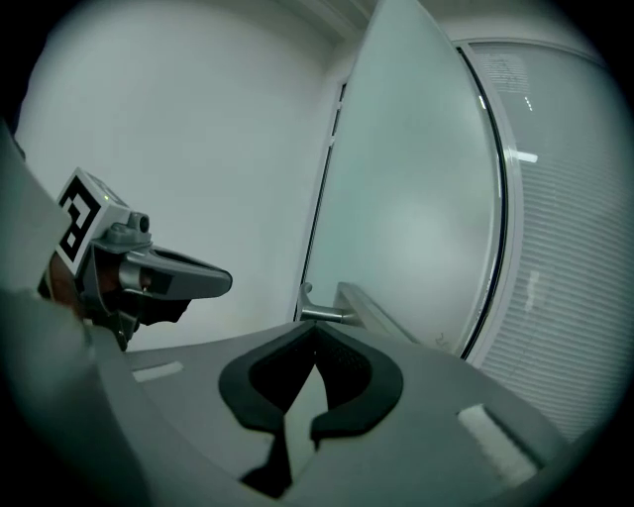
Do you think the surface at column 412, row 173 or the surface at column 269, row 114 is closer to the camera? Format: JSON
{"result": "surface at column 412, row 173"}
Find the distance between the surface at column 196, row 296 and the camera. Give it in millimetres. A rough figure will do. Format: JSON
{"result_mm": 116}
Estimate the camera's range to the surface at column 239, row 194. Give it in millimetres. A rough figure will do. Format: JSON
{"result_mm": 753}
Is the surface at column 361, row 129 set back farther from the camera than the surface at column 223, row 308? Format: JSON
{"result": false}
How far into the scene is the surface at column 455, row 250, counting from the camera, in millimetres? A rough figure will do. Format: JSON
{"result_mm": 336}
